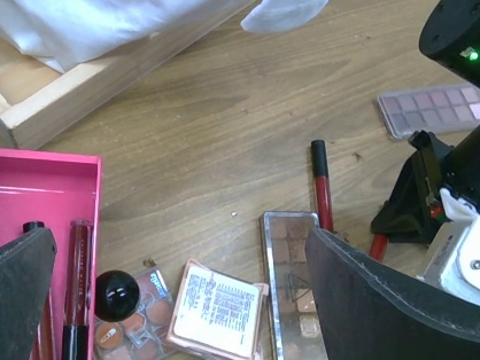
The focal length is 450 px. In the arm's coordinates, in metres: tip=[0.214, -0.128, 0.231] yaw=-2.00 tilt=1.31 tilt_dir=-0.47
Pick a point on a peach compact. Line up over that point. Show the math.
Peach compact: at (130, 344)
Going straight down, the gripper lands at: (140, 324)
Offset right in the image ≈ -0.007 m
Offset up in the image ≈ -0.014 m
Image right, in the arm's axes = (cos(yaw), sin(yaw)) = (cos(-2.00), sin(-2.00)) = (-0.416, -0.909)
Image up, in the arm's axes = (-sin(yaw), cos(yaw)) = (0.909, -0.416)
Move = offset right * image right + offset up * image up = -0.007 * (-0.416, -0.909) + (-0.014) * (0.909, -0.416) = (-0.010, 0.012) m
Target = tip + move = (0.214, -0.128) + (-0.010, 0.012) = (0.204, -0.116) m
Length of the move = sqrt((-0.010)^2 + 0.012^2) = 0.016 m
Lined up to begin with (within 0.02 m)? 0.016 < 0.02, so yes
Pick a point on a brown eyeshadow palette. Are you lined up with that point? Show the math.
Brown eyeshadow palette: at (285, 229)
Going straight down, the gripper lands at: (140, 324)
Offset right in the image ≈ 0.119 m
Offset up in the image ≈ 0.081 m
Image right, in the arm's axes = (cos(yaw), sin(yaw)) = (cos(-2.00), sin(-2.00)) = (-0.416, -0.909)
Image up, in the arm's axes = (-sin(yaw), cos(yaw)) = (0.909, -0.416)
Move = offset right * image right + offset up * image up = 0.119 * (-0.416, -0.909) + 0.081 * (0.909, -0.416) = (0.024, -0.142) m
Target = tip + move = (0.214, -0.128) + (0.024, -0.142) = (0.238, -0.270) m
Length of the move = sqrt(0.024^2 + (-0.142)^2) = 0.144 m
Lined up (within 0.02 m)? 0.144 >= 0.02, so no
